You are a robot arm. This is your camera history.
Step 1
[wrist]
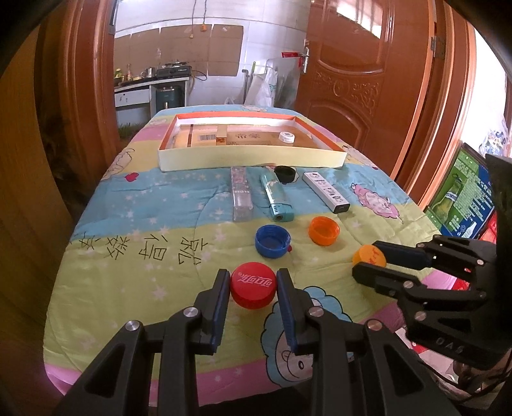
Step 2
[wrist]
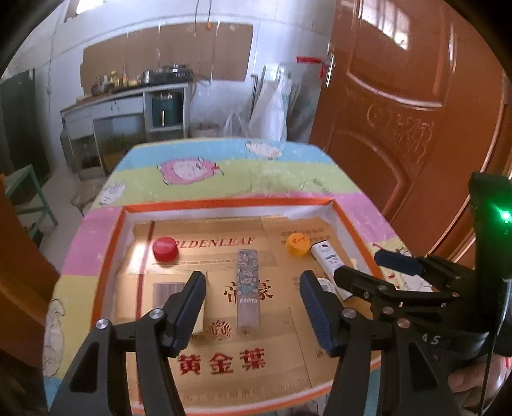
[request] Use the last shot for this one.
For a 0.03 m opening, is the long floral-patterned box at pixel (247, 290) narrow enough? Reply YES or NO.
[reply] YES.
